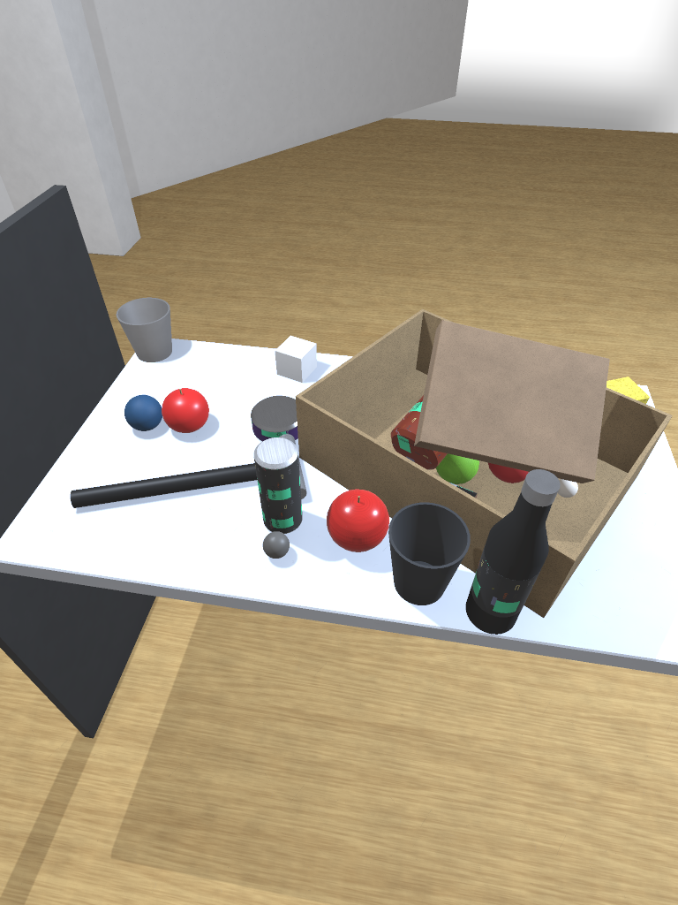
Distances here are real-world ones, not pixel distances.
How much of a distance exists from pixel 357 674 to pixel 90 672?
0.582m

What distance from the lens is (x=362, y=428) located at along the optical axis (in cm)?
87.8

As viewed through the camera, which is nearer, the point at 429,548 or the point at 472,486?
the point at 429,548

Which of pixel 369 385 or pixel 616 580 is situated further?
pixel 369 385

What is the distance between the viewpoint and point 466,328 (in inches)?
27.13

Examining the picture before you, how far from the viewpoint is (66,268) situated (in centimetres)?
91.6

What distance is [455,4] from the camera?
4479mm

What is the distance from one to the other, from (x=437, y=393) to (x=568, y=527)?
0.869ft

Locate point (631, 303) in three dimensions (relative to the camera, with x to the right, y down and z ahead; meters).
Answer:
(1.319, -0.670, 2.486)

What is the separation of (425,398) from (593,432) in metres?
0.210

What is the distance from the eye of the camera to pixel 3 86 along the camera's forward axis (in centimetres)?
230.4

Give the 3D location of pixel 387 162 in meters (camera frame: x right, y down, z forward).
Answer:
(0.336, -1.989, 3.785)

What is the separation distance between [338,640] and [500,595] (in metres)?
0.852

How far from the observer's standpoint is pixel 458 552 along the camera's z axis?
2.081 feet

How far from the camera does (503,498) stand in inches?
30.63

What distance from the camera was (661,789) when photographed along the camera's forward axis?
3.715ft

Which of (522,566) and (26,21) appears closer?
(522,566)
